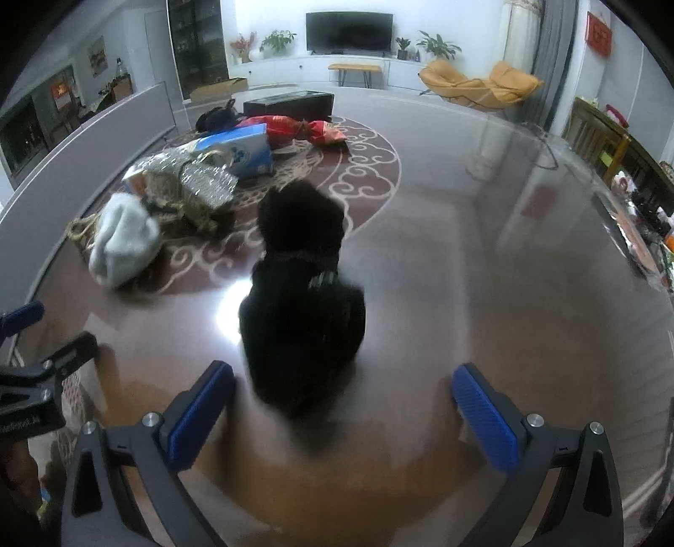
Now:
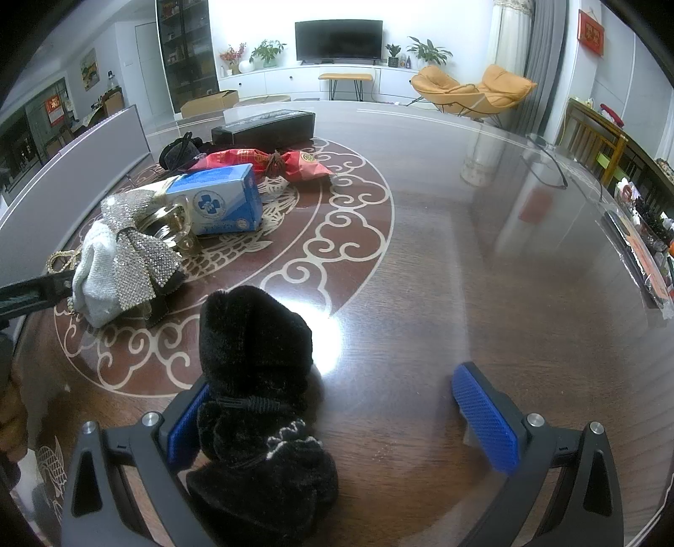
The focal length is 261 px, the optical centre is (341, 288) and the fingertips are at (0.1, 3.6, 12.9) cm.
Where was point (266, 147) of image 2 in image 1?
[294, 117]
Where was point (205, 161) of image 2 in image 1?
[247, 122]
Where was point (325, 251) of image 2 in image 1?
[346, 190]
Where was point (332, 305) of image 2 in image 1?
[353, 226]
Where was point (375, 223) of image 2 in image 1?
[386, 175]
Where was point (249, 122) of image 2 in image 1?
[277, 97]
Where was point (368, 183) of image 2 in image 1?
[380, 149]
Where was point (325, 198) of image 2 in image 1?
[344, 157]
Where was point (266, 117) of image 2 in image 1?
[288, 95]
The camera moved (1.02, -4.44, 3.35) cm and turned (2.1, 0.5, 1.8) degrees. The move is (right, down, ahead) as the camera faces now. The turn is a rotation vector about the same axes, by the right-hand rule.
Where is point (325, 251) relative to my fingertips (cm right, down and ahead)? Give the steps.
Match in image 1: (346, 190)
Lens distortion: too large to triangulate
Depth by eye ≈ 15.7 cm
Right of the camera = (x − centre x) × depth / focal length = (325 − 341) × 15.7 / 261 = -1.0 cm
Down from the camera = (y − centre y) × depth / focal length = (251 − 288) × 15.7 / 261 = -2.2 cm
From the fingertips = (right, down, depth) − fingertips = (-1.0, -2.2, 15.7) − (0.1, 3.6, 12.9) = (-1.1, -5.8, 2.8) cm
Between the fingers? no
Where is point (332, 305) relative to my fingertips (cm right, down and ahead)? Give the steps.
Match in image 1: (353, 226)
Lens distortion: small
Corrected for the turn = (353, 226) rotated by (-2.1, -0.5, -1.8) degrees = (349, 236)
Shift in y = 236 − 305 = -69 px
Pixels from centre = 236 − 288 = -52 px
Depth = (focal length × move down − pixels from centre × move ahead) / shift = (261 × (-4.44) − (-52) × 3.35) / (-69) = (-1158.84 − (-174.2)) / (-69) = -984.64 / (-69) = 14.3 cm
Right of the camera = (x − centre x) × depth / focal length = (332 − 341) × 14.3 / 261 = -0.5 cm
Down from the camera = (y − centre y) × depth / focal length = (305 − 288) × 14.3 / 261 = 0.9 cm
From the fingertips = (right, down, depth) − fingertips = (-0.5, 0.9, 14.3) − (0.1, 3.6, 12.9) = (-0.6, -2.7, 1.4) cm
Between the fingers? no
